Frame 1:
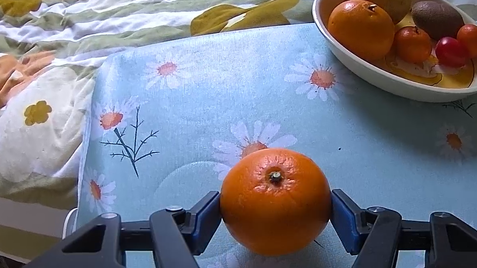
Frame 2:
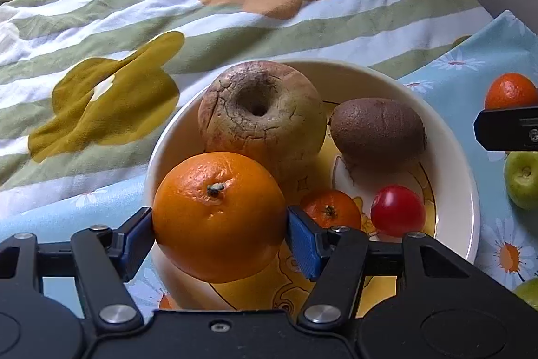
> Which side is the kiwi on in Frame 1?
right
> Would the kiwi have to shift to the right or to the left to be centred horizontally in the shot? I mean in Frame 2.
left
